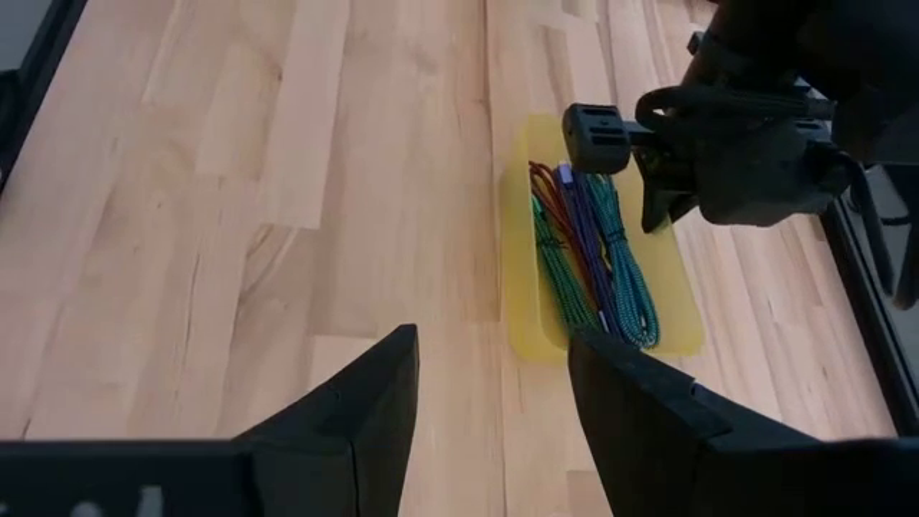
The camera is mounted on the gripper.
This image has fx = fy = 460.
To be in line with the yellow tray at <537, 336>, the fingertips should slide 52 mm to the right.
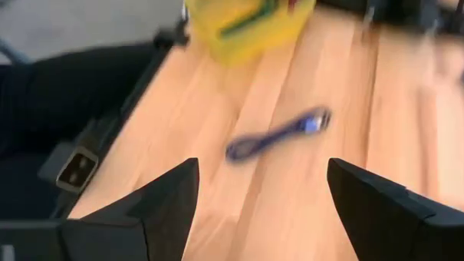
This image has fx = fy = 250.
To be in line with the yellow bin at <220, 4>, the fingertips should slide 53 mm to the left.
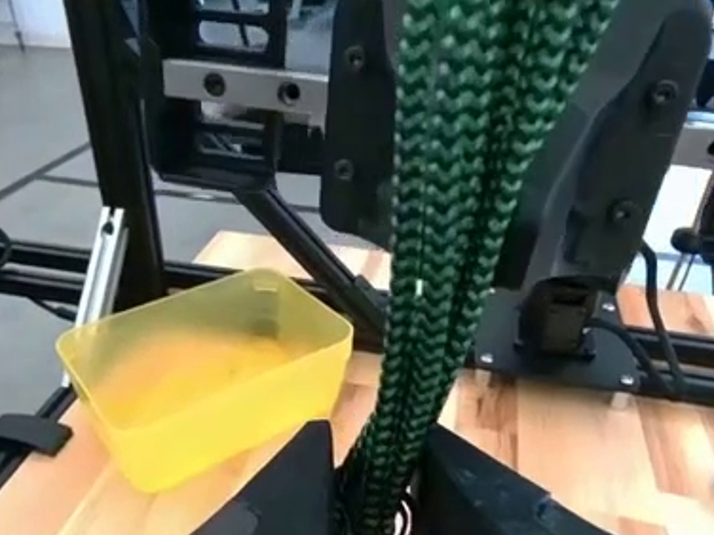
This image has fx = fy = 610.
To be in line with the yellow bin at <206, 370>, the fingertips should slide 104 mm to the left.
